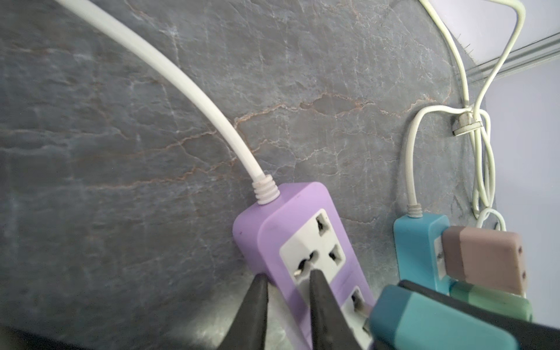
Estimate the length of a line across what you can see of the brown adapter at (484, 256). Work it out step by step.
Real span ≈ 4.5 cm
Endpoints: (481, 286), (488, 229)
Span in the image = √((488 − 481)² + (286 − 229)²) = 57 px
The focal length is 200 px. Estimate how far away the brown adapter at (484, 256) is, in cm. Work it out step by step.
Depth = focal length × real span / span in the image = 200 × 4.5 / 57 = 15.8 cm
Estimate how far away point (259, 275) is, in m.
0.087
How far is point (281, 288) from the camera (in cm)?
8.8
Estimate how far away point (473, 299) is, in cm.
16.8
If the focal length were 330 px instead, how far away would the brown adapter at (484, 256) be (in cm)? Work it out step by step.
Depth = focal length × real span / span in the image = 330 × 4.5 / 57 = 26.1 cm
